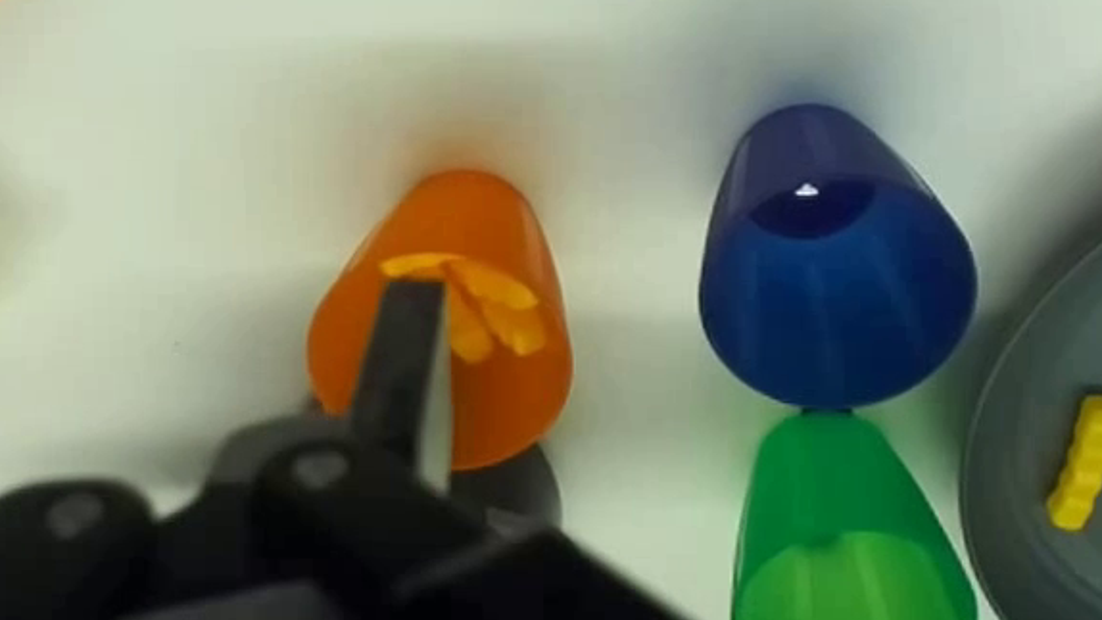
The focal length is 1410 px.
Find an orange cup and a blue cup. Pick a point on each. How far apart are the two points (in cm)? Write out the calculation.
Orange cup: at (461, 214), depth ≈ 44.1 cm
Blue cup: at (838, 281), depth ≈ 46.2 cm
Gap in the image plane ≈ 12.4 cm
Depth gap = 46.2 − 44.1 = 2.1 cm
Total distance = √(gap in the image plane² + depth gap²) = √(12.4² + 2.1²) = 12.6 cm
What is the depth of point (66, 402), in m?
0.53
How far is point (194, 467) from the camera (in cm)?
54.3
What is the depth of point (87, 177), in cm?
49.0
